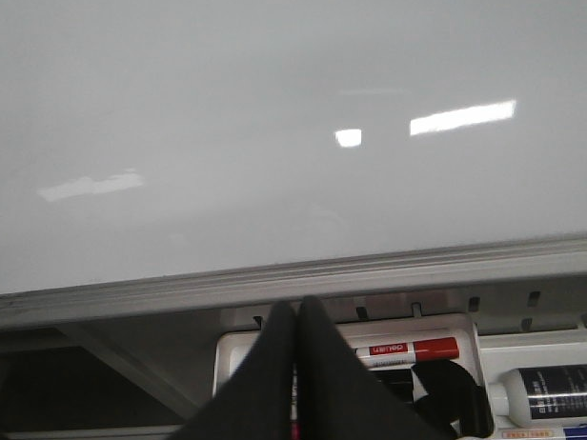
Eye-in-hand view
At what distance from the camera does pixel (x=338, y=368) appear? Looking through the camera, pixel (x=338, y=368) is about 8.2 centimeters away.
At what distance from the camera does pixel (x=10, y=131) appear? Looking through the camera, pixel (x=10, y=131) is about 26.7 centimeters away.
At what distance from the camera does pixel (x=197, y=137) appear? Looking through the camera, pixel (x=197, y=137) is about 26.2 centimeters away.
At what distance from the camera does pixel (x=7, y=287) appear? Looking through the camera, pixel (x=7, y=287) is about 27.8 centimeters away.
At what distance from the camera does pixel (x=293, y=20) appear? Looking through the camera, pixel (x=293, y=20) is about 25.6 centimeters away.
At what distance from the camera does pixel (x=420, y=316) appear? Looking through the camera, pixel (x=420, y=316) is about 34.9 centimeters away.
